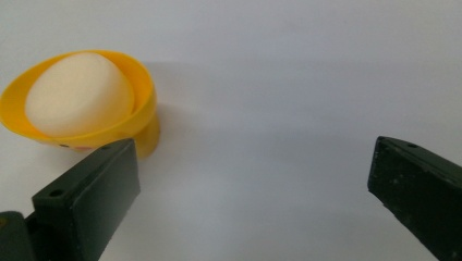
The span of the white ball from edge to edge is six centimetres.
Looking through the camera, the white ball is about fifteen centimetres away.
